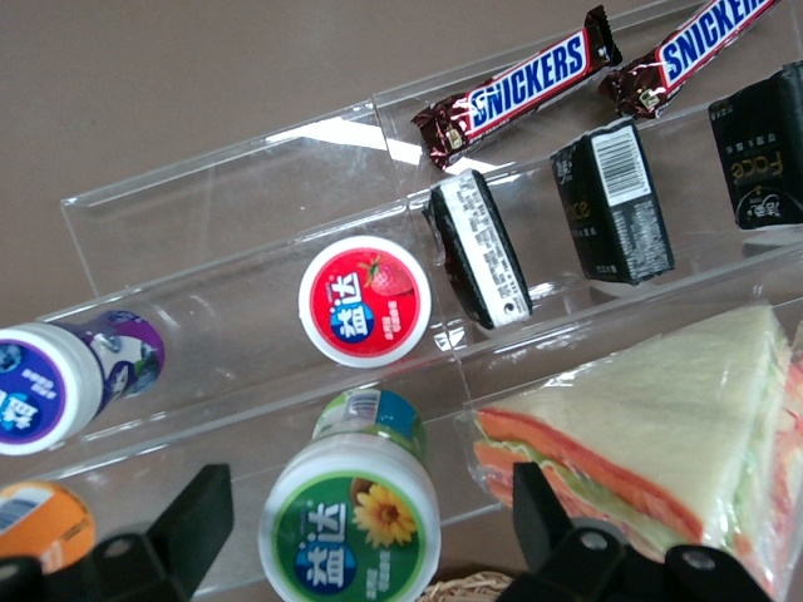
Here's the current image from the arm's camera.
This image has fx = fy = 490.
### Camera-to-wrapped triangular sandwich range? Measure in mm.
It's about 157 mm away.

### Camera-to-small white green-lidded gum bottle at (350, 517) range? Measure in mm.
It's about 142 mm away.

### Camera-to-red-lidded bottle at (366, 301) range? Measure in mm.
It's about 199 mm away.

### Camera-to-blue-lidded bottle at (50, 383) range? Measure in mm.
It's about 200 mm away.

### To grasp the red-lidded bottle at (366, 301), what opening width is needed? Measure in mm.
About 54 mm.

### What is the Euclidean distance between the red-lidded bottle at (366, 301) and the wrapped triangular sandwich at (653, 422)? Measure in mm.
113 mm or so.

